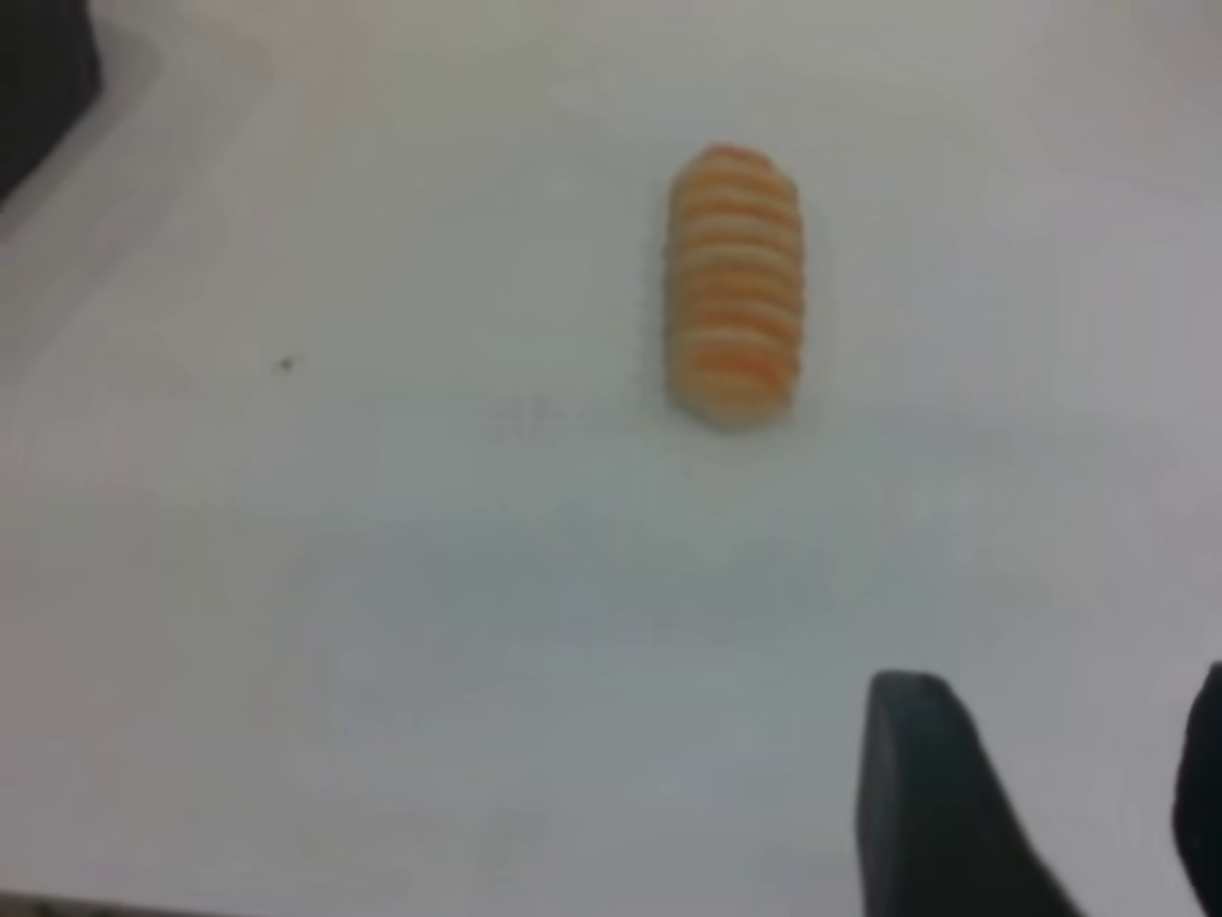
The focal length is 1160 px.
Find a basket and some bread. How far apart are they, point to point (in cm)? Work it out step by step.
Basket: pixel (42, 75), depth ≈ 59.2 cm
Bread: pixel (730, 283), depth ≈ 51.5 cm
Gap across the image ≈ 35.8 cm
Depth gap = 59.2 - 51.5 = 7.7 cm
Distance = √(gap across the image² + depth gap²) = √(35.8² + 7.7²) = 36.6 cm
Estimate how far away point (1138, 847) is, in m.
0.433
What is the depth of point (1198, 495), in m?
0.503
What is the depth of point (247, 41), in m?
0.663
